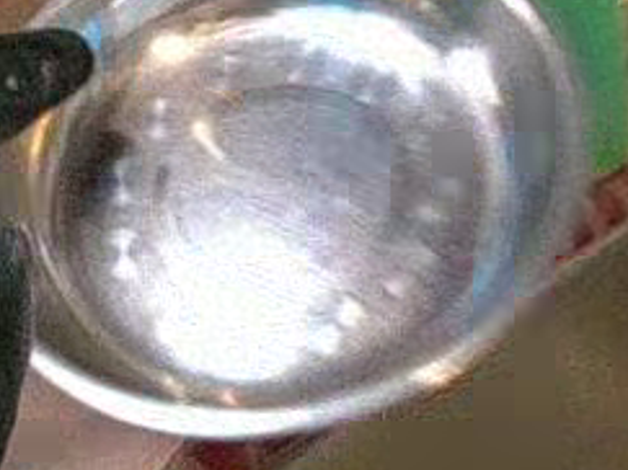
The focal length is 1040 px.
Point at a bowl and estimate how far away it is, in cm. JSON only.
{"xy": [295, 187], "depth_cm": 28.0}
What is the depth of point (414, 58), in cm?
28.4
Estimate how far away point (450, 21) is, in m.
0.279
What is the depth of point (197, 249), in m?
0.276
